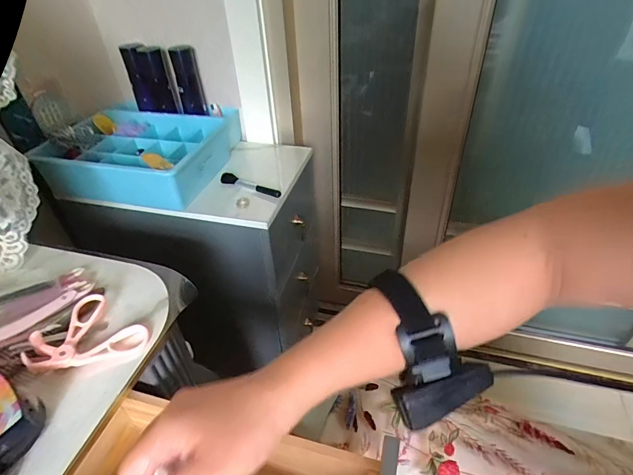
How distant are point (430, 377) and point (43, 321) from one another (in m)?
0.364

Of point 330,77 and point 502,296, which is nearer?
point 502,296

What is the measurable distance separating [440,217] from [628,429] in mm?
763

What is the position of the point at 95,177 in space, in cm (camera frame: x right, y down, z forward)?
(-35.6, -9.6, 61.7)

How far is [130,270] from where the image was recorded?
0.447 metres

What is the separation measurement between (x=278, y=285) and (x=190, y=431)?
86.9 cm

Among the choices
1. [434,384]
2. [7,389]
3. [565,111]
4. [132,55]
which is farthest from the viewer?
[565,111]

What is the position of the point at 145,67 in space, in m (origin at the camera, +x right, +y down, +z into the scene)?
(-0.341, -0.337, 0.761)

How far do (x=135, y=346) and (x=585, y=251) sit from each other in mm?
374

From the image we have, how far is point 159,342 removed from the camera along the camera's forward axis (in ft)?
1.245

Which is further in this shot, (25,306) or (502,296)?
(25,306)

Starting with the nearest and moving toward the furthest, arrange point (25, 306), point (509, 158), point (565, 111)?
point (25, 306) → point (565, 111) → point (509, 158)

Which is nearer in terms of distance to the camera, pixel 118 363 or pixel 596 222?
pixel 596 222

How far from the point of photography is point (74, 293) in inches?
15.88

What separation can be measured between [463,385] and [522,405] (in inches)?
41.92

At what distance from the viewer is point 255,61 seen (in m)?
0.758

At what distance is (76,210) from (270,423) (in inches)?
27.14

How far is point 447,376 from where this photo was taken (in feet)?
0.886

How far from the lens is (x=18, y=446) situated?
28.2 centimetres

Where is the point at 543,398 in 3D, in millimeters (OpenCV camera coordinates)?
(656, 463, 1105)

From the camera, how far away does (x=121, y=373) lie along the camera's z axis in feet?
1.136

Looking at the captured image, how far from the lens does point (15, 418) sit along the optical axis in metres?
0.278

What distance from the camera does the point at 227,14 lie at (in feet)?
2.316
